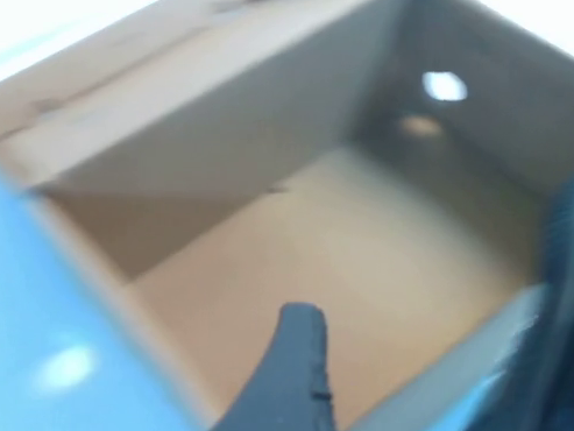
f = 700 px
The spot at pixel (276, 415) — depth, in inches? I'd say 3.2 inches.
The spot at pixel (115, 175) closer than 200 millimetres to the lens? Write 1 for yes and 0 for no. 0
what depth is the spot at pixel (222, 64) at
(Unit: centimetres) Roughly 47.6 centimetres from the viewpoint.
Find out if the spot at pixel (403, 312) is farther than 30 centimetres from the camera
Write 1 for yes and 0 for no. 1
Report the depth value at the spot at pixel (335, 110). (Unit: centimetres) 53.6 centimetres from the camera.
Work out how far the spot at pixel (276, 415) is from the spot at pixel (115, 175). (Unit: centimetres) ~37.0 centimetres
